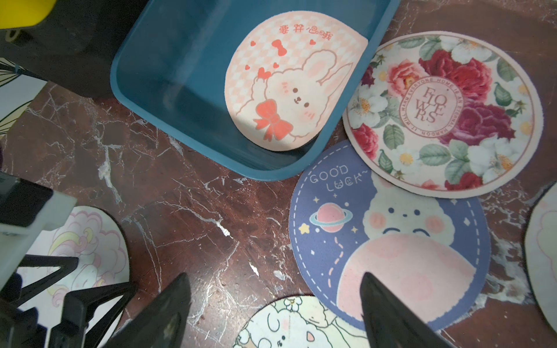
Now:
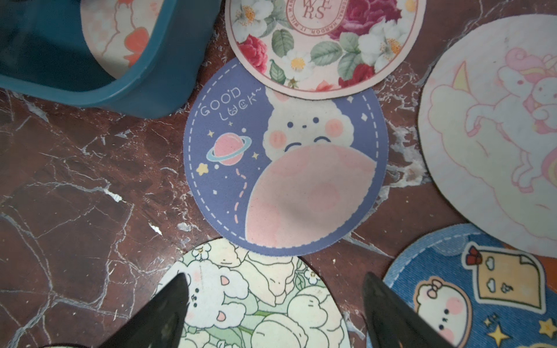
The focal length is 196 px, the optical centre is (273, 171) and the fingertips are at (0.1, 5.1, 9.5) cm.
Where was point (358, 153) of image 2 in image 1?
[457, 255]
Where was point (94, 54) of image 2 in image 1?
[230, 112]
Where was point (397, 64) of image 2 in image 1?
[506, 180]
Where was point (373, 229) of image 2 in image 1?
[465, 334]
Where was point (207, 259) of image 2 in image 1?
[297, 311]
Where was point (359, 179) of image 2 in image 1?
[455, 280]
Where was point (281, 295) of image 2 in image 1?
out of view
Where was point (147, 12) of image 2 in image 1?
[278, 88]
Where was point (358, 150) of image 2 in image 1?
[457, 252]
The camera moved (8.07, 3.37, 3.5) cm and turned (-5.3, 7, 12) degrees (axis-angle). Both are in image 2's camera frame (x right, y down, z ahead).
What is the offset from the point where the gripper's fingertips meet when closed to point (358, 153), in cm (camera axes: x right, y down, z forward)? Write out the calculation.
Match in image 1: (457, 255)
Lens distortion: small
With the camera's turn undone = (457, 255) rotated by (5.3, -7, -12) degrees = (422, 195)
Parallax in x = 422 - 358 = 64 px
Pixels from centre = 422 - 273 = 149 px
Depth = (focal length * move right - pixels from centre * move ahead) / parallax = (196 * 8.07 - 149 * 3.5) / 64 = (1581.72 - 521.5) / 64 = 1060.22 / 64 = 16.6 cm
Right of the camera = (x - centre x) * depth / focal length = (358 - 273) * 16.6 / 196 = 7.2 cm
Down from the camera = (y - centre y) * depth / focal length = (153 - 171) * 16.6 / 196 = -1.5 cm
From the fingertips = (right, down, depth) - fingertips = (7.2, -1.5, 16.6) - (0.1, 5.1, 9.5) = (7.1, -6.6, 7.1) cm
Between the fingers? no
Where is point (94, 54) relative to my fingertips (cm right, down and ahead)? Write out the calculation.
Match in image 1: (230, 112)
Lens distortion: small
With the camera's turn undone = (230, 112) rotated by (5.3, -7, -12) degrees = (188, 103)
Parallax in x = 188 - 94 = 94 px
Pixels from centre = 188 - 273 = -85 px
Depth = (focal length * move right - pixels from centre * move ahead) / parallax = (196 * 8.07 - (-85) * 3.5) / 94 = (1581.72 - (-297.5)) / 94 = 1879.22 / 94 = 20.0 cm
Right of the camera ~ -18.3 cm
Down from the camera ~ -11.2 cm
From the fingertips = (right, down, depth) - fingertips = (-18.3, -11.2, 20.0) - (0.1, 5.1, 9.5) = (-18.4, -16.3, 10.5) cm
Between the fingers? no
